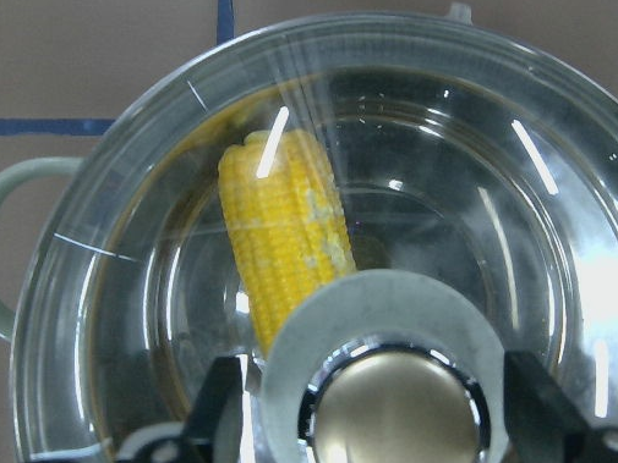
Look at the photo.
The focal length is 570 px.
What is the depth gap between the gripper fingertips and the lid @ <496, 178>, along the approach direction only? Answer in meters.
0.110 m.
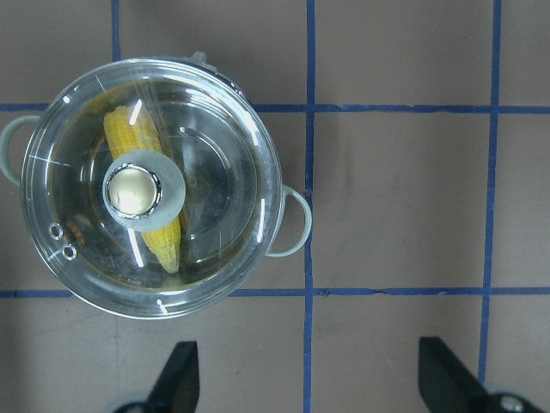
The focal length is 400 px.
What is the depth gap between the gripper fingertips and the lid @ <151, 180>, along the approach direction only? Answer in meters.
0.161 m.
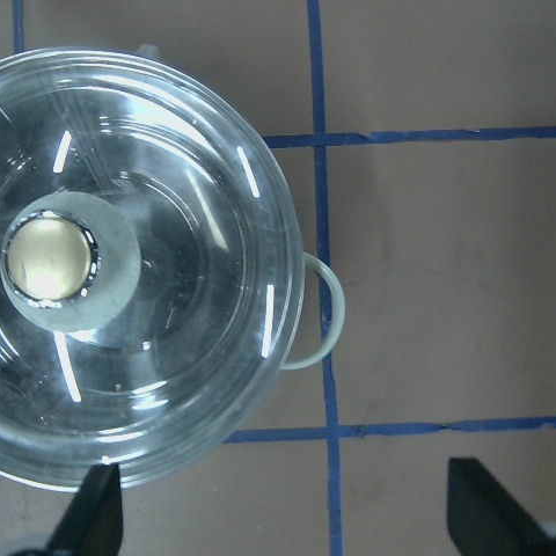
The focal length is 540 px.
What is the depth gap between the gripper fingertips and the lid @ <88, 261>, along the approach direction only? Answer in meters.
0.088 m.
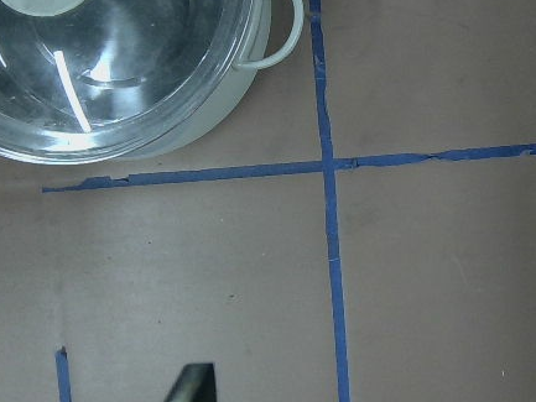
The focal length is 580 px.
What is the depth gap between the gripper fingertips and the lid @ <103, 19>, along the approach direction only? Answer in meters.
0.300 m.
